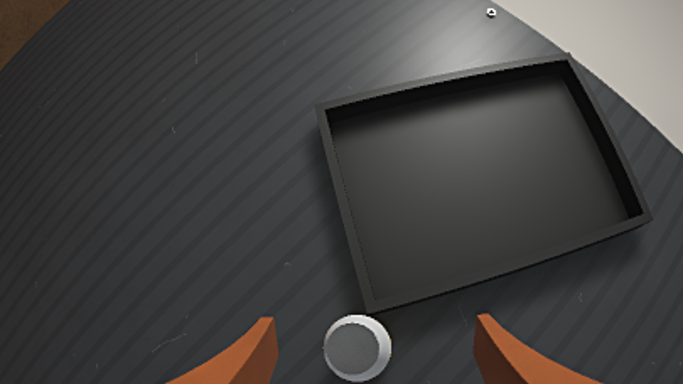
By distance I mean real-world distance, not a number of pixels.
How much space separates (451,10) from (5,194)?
1.949 feet

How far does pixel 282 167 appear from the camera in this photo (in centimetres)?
36.7

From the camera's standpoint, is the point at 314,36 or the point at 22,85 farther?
the point at 22,85

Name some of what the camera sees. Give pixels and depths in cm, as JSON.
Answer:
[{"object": "bottle", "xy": [356, 347], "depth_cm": 21.7}, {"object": "tray", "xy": [474, 177], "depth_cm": 33.8}]

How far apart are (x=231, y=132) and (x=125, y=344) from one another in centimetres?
22.7

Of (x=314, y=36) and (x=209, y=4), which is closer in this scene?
(x=314, y=36)

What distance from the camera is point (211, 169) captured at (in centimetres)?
37.6

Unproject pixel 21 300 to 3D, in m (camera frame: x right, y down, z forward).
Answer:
(-0.368, 0.115, 0.355)

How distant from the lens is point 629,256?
296 millimetres

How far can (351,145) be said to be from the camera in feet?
1.19

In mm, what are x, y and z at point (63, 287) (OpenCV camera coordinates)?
(-295, 94, 354)

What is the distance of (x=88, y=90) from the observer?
446 millimetres

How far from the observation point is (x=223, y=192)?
36.6cm

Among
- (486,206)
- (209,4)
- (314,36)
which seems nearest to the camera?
(486,206)

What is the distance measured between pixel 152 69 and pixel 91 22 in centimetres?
19.6

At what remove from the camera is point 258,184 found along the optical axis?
0.36m

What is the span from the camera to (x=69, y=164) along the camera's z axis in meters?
0.41

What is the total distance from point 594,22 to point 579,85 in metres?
1.22
